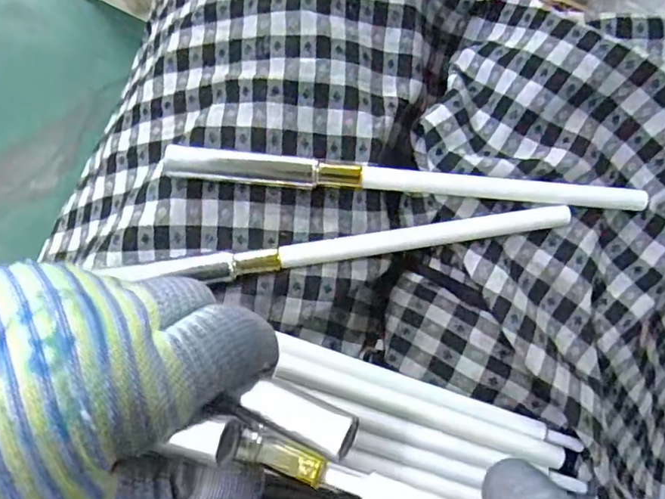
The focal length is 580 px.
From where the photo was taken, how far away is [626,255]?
0.282 metres

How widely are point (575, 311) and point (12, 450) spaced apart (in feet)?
0.757

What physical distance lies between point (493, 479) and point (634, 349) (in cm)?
15.5

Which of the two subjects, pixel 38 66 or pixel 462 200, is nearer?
pixel 462 200

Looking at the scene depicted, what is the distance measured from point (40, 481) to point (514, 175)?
8.97 inches

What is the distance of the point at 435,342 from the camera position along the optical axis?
0.906 ft

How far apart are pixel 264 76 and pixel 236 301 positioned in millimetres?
105

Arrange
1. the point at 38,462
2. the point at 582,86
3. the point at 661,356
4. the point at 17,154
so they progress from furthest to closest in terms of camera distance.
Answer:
the point at 17,154, the point at 661,356, the point at 582,86, the point at 38,462

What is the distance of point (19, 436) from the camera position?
0.463ft

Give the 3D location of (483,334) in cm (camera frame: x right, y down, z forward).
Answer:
(7.1, 4.0, 27.4)

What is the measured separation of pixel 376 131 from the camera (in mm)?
274

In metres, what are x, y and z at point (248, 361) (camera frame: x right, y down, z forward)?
(-0.025, 0.034, 0.175)

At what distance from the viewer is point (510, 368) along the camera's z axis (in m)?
0.272

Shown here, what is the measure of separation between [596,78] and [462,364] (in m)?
0.147

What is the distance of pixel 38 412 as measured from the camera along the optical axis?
0.143m

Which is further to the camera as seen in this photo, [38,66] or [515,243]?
[38,66]

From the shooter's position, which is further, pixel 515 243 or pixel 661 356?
pixel 661 356

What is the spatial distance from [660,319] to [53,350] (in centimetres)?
29.5

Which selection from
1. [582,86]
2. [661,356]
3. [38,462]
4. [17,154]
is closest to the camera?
[38,462]

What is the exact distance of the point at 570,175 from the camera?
0.276 m

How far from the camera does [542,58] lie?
0.276 m

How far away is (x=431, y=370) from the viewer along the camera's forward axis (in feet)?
0.901

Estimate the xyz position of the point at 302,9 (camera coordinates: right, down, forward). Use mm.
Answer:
(-14, -113, 272)
